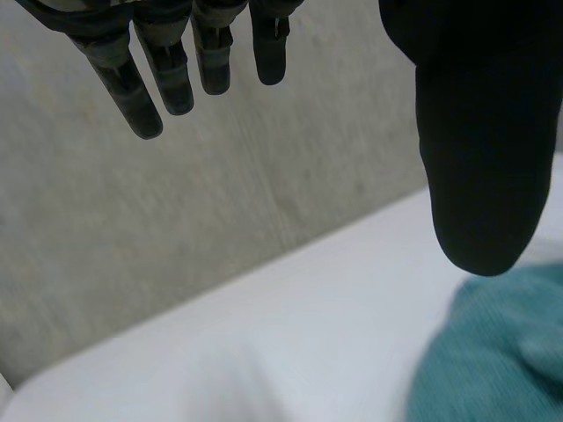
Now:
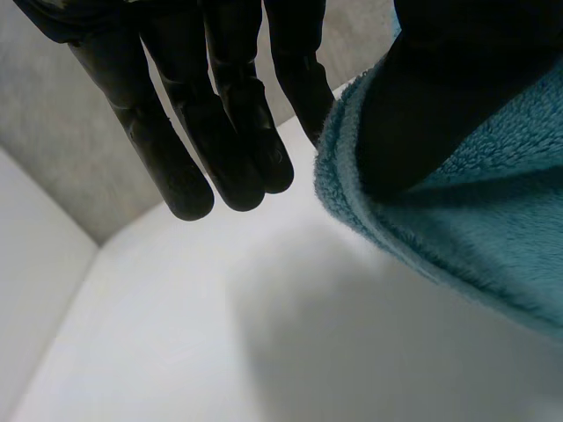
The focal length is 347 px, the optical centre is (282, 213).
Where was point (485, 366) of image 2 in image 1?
out of view
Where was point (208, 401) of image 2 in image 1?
out of view
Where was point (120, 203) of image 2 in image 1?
[50, 342]
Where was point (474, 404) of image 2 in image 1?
out of view
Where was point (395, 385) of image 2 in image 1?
out of view
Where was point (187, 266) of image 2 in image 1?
out of view
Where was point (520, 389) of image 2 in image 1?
out of view
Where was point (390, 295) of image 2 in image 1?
out of view
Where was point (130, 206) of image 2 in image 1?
[61, 345]
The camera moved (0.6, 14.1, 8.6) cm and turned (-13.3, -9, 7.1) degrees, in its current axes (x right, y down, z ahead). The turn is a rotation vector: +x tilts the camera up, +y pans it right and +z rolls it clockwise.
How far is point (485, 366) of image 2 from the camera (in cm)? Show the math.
In image 1: out of view, so can't triangulate
Depth by eye ≈ 14.2 cm
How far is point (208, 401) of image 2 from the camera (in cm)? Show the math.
In image 1: out of view, so can't triangulate
Depth by eye ≈ 20.0 cm
